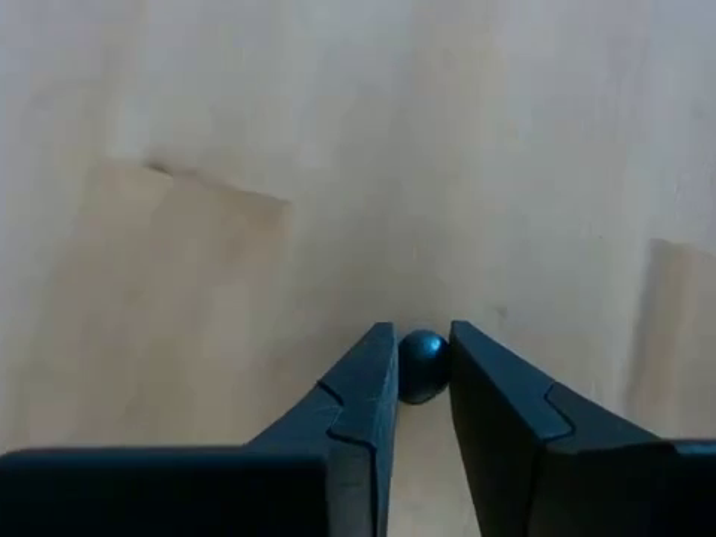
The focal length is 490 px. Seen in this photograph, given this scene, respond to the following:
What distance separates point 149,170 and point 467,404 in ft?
0.289

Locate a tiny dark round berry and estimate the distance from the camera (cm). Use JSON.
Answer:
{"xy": [422, 372], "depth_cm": 9.9}

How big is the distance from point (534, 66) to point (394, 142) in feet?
0.138

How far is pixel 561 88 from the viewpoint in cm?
12.2

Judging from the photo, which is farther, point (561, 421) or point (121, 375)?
point (121, 375)

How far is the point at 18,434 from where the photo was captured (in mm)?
111

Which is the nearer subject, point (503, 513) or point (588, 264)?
point (503, 513)

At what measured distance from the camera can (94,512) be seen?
0.037 metres

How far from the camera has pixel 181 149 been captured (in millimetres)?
116

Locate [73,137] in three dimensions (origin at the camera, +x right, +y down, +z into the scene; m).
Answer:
(-0.065, -0.030, 0.115)

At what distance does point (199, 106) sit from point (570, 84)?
0.304ft

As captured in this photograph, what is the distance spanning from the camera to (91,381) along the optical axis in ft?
0.366

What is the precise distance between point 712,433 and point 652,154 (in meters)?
0.073

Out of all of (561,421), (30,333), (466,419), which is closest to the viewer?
(561,421)

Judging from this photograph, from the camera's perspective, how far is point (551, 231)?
4.68 inches

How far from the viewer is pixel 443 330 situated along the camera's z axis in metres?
0.116

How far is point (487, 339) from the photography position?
0.094 meters

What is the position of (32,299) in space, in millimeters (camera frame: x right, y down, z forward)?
(-73, 7, 112)
